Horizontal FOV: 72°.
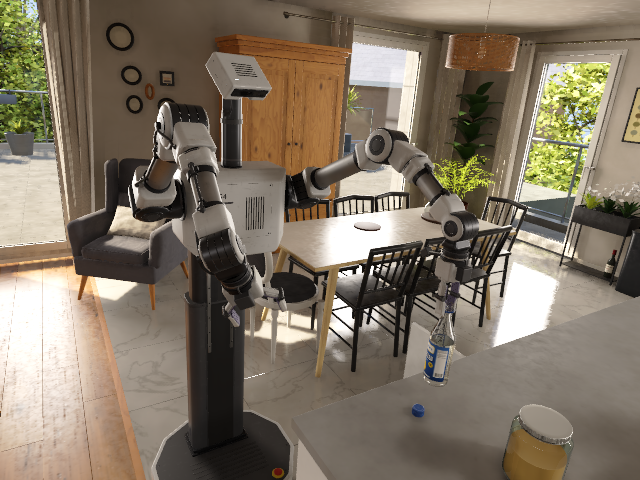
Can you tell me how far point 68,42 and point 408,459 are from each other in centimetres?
398.7

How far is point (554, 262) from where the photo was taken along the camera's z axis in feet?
16.474

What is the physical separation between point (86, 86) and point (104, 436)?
9.380ft

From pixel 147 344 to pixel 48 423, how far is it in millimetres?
781

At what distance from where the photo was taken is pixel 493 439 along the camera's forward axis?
42.19 inches

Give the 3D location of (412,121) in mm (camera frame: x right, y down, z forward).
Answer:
(1211, -1552, 5772)

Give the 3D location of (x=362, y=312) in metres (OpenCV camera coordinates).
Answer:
(0.315, 0.537, 3.262)

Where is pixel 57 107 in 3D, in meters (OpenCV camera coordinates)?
(-2.182, -1.101, 3.663)

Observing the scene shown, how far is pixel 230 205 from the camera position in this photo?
4.292 feet

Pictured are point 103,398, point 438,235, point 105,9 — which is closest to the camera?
point 103,398

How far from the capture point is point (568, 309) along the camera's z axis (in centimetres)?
388.3

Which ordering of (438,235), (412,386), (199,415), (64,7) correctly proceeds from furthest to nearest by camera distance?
1. (64,7)
2. (438,235)
3. (199,415)
4. (412,386)

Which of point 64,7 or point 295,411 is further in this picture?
point 64,7

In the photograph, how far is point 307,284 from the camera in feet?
9.439

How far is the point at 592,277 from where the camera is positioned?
4657mm

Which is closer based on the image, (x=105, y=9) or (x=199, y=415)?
(x=199, y=415)

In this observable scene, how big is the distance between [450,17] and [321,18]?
1345mm

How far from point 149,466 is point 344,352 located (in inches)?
54.93

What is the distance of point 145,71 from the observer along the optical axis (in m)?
4.031

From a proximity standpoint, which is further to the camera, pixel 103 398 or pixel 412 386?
pixel 103 398

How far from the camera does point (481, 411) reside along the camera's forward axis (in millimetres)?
1165

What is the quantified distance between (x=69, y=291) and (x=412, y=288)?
2.722m

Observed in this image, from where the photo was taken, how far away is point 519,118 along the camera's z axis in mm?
5251
